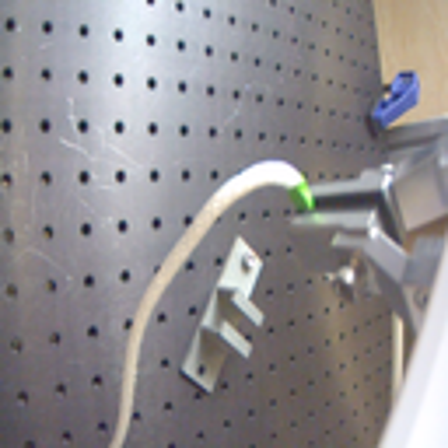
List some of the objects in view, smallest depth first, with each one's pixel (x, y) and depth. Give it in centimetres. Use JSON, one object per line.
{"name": "metal bracket", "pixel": [218, 334], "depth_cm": 24.7}
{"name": "blue plastic clip", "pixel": [404, 92], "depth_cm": 42.4}

